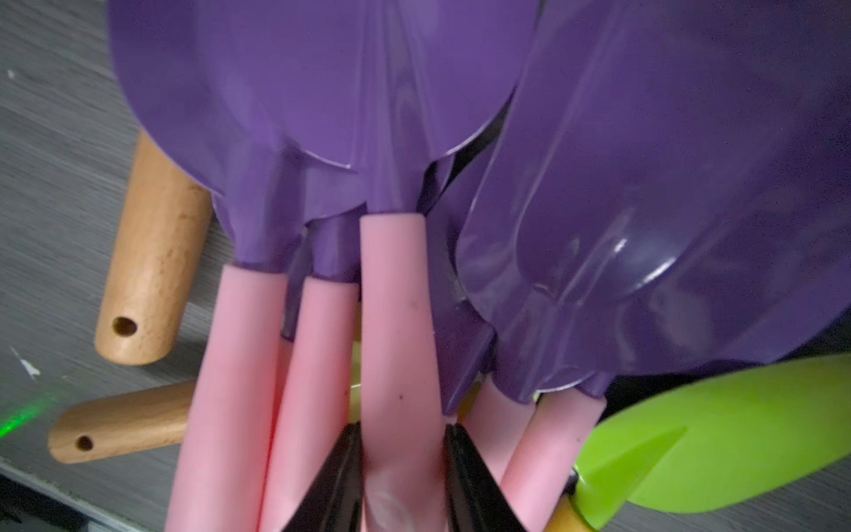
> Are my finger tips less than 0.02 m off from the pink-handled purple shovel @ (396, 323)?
no
